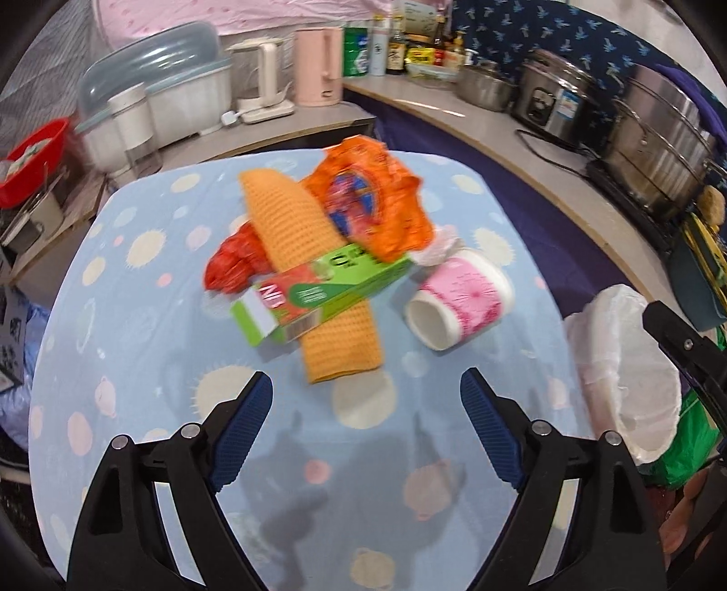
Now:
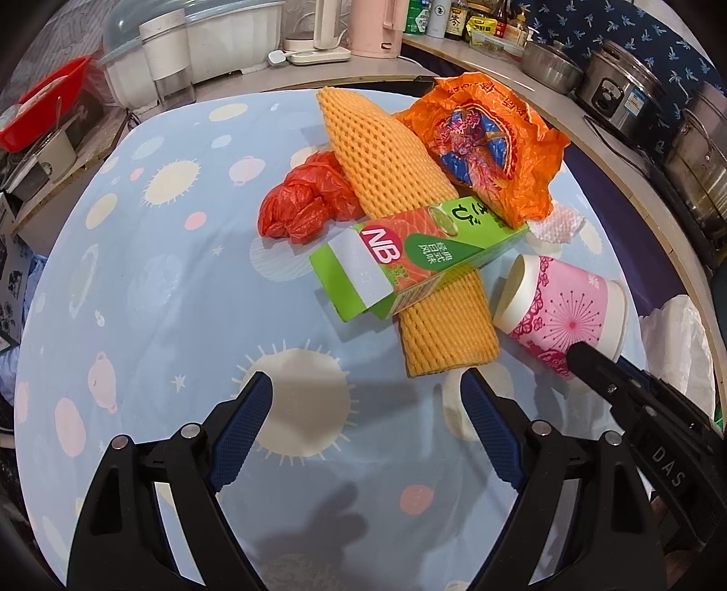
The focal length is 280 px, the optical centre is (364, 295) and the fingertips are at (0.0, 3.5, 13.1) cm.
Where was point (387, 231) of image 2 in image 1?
[277, 285]
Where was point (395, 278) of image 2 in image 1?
[280, 316]
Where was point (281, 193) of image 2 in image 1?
[214, 261]
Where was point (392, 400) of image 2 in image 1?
[298, 399]
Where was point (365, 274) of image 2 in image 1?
[260, 315]
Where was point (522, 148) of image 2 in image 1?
[385, 197]
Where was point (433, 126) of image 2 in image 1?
[326, 188]
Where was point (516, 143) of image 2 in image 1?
[381, 194]
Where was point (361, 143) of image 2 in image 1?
[268, 217]
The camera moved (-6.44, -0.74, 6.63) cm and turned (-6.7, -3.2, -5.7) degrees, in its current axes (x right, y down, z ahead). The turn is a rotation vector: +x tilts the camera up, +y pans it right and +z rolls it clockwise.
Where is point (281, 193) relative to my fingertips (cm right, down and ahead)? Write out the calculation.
Same point in image 1: (214, 261)
Lens distortion: too large to triangulate
Estimated depth ≈ 16.1 cm
Right of the camera ≈ -5.2 cm
Down from the camera ≈ -6.3 cm
Offset = (right, down, depth) − fingertips = (-5.2, -6.3, 16.1) − (0.0, 3.5, 13.1) = (-5.2, -9.8, 3.0) cm
Between the fingers? no
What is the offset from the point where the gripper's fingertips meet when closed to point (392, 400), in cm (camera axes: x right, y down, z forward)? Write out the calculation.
Same point in image 1: (298, 399)
Lens distortion: too large to triangulate
Estimated depth ≈ 14.6 cm
Right of the camera ≈ 1.5 cm
Down from the camera ≈ 5.8 cm
Offset = (right, down, depth) − fingertips = (1.5, 5.8, 14.6) − (0.0, 3.5, 13.1) = (1.5, 2.3, 1.5) cm
Between the fingers? no
